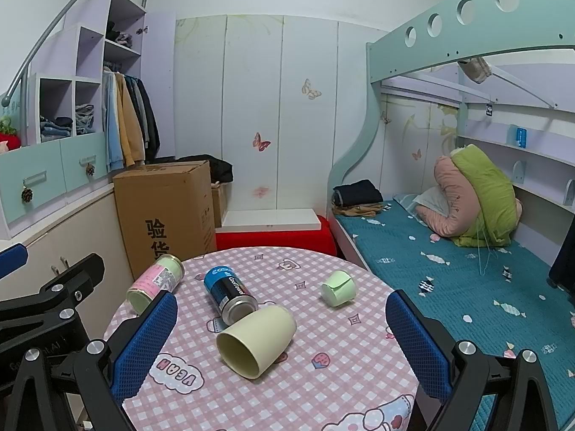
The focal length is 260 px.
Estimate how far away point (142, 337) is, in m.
0.078
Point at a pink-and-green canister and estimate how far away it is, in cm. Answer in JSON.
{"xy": [154, 282], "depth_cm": 42.7}
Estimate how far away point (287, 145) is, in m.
1.799
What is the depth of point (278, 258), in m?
0.642
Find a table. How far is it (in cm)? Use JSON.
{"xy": [281, 424], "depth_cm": 24.4}
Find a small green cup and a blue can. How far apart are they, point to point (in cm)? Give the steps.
Small green cup: at (338, 288), depth ≈ 44.4 cm
Blue can: at (228, 291), depth ≈ 41.2 cm
Difference in the image plane ≈ 18.9 cm
Depth difference = 44.4 − 41.2 = 3.2 cm
Straight-line distance = √(difference in the image plane² + depth difference²) = √(18.9² + 3.2²) = 19.2 cm
